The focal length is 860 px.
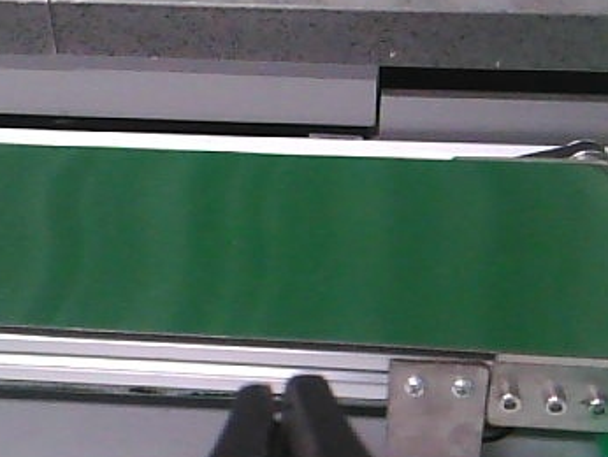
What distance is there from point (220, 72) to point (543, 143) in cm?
22.6

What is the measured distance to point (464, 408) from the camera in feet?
0.967

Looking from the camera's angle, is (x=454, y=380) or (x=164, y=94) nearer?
(x=454, y=380)

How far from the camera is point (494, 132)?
59.2 cm

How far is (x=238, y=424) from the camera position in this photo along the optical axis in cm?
10.0

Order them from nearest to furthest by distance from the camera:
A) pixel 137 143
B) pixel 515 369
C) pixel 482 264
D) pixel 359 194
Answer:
pixel 515 369, pixel 482 264, pixel 359 194, pixel 137 143

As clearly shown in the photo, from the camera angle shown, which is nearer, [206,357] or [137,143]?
[206,357]

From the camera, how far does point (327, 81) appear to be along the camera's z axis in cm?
58.3

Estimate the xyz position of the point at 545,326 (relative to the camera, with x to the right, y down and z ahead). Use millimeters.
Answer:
(83, 34, 301)

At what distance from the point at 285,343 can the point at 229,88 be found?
12.97 inches

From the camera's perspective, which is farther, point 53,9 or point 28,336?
point 53,9

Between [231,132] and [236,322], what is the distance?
0.325 meters

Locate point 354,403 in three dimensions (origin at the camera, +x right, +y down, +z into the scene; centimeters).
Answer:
(1.8, 6.1, 30.3)

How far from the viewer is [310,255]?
1.119 feet

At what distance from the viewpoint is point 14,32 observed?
0.571 metres

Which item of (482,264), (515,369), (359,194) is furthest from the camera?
(359,194)

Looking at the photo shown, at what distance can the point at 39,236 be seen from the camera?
353mm

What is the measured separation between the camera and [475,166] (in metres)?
0.404

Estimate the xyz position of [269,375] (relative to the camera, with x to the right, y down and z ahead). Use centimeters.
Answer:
(-1.2, 5.1, 30.0)

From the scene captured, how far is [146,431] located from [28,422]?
50 millimetres

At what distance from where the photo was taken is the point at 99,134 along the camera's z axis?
23.92 inches

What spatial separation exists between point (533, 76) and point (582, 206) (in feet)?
0.733

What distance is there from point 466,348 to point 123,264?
0.443ft
